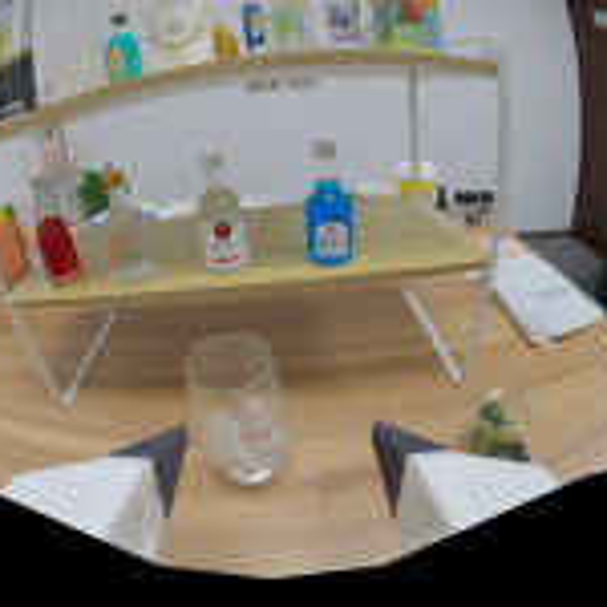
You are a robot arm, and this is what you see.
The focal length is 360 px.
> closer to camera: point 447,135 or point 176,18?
Point 176,18.
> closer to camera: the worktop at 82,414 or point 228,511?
Point 228,511.
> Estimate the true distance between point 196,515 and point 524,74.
280.1 cm.
